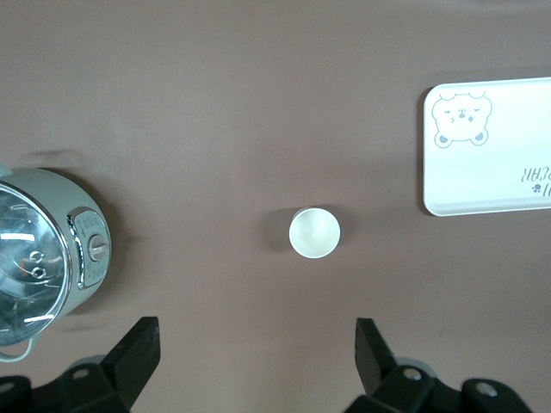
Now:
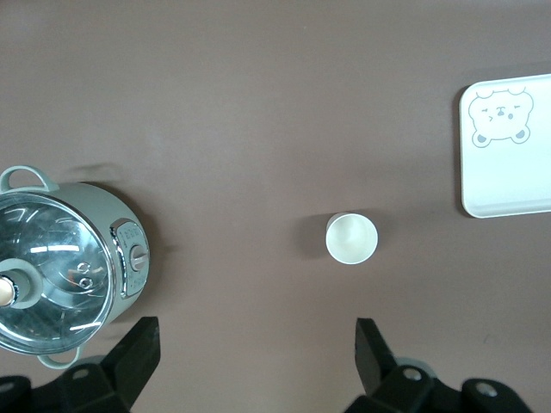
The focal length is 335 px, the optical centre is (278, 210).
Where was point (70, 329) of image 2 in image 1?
[24, 320]
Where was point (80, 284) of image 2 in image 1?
[32, 273]
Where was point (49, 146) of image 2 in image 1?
[3, 129]
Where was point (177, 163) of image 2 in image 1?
[142, 152]
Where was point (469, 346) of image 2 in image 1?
[426, 339]
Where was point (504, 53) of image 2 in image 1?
[466, 58]
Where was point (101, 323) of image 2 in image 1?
[55, 315]
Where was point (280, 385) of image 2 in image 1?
[242, 377]
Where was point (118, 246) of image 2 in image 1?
[75, 235]
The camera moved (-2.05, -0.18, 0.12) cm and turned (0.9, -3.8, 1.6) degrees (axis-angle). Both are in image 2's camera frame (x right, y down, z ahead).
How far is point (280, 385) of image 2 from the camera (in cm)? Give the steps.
Match in image 1: (242, 377)
Lens distortion: small
With the camera's turn undone = (242, 377) rotated by (-0.9, 3.8, -1.6) degrees = (269, 383)
Disparity in x = 269 - 280 = -11 px
Pixels from centre = 269 - 278 = -9 px
Depth = (focal length · move right - pixels from centre · move ahead) / disparity = (335 · (-2.05) - (-9) · 0.12) / (-11) = (-686.75 - (-1.08)) / (-11) = -685.67 / (-11) = 62.3 cm
